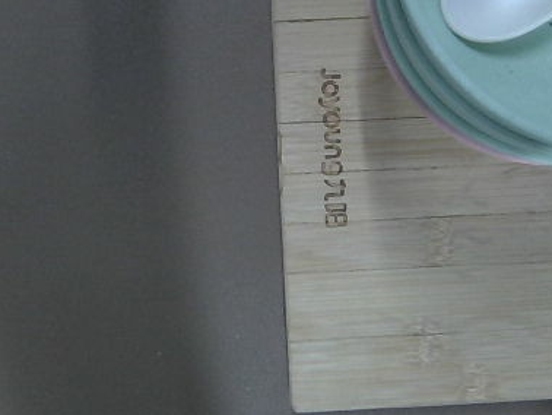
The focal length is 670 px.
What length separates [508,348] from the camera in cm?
30.6

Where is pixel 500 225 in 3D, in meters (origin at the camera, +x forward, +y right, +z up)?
(0.301, 0.100, -0.008)

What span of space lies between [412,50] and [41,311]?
0.209m

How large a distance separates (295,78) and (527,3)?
10.3 centimetres

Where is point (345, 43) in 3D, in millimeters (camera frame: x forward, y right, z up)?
(292, 30, 72)

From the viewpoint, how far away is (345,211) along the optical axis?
299mm

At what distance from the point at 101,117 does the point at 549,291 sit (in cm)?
21.6

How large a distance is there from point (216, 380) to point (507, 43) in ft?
0.635

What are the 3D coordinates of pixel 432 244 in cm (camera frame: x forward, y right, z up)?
(30.1, 7.0, -1.6)

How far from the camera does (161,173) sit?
307 mm

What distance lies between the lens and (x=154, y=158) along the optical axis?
0.307 m

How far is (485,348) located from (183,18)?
201 millimetres

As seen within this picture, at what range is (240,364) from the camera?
316 mm

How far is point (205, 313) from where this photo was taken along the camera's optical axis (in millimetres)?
314

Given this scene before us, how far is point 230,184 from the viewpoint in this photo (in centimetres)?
30.8

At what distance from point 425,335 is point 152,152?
0.486 ft

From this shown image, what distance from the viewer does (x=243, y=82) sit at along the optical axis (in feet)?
0.995

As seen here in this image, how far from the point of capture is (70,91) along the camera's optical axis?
0.997ft
